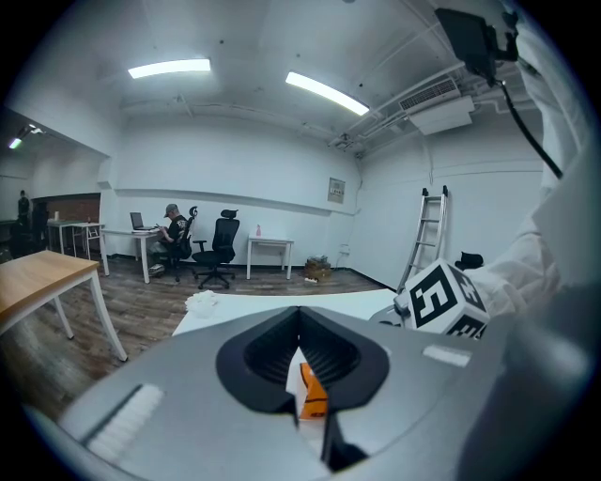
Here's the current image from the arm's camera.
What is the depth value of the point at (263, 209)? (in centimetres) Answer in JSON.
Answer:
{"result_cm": 247.4}
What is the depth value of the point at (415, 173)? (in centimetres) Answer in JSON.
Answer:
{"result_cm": 175.0}
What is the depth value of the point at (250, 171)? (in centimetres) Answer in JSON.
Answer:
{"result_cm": 222.7}
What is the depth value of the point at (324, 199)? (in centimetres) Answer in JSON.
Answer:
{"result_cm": 274.6}
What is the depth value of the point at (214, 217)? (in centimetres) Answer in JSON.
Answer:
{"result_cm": 223.6}
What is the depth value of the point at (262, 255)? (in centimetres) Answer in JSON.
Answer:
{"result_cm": 262.1}
